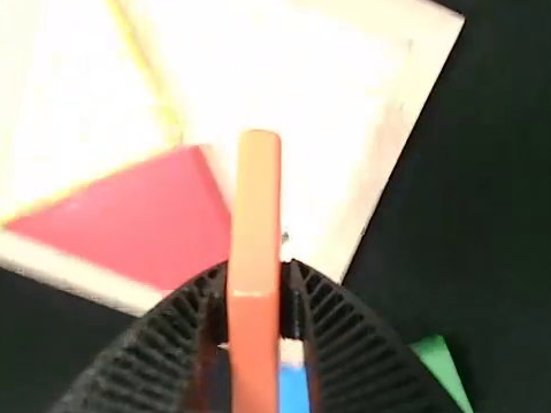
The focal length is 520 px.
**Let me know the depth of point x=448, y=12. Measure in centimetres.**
14.7 cm

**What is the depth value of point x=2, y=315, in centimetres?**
18.8 cm

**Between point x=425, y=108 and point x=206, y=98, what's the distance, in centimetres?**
6.6 cm

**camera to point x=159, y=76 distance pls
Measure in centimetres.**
15.6 cm

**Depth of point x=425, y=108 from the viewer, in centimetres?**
15.7 cm

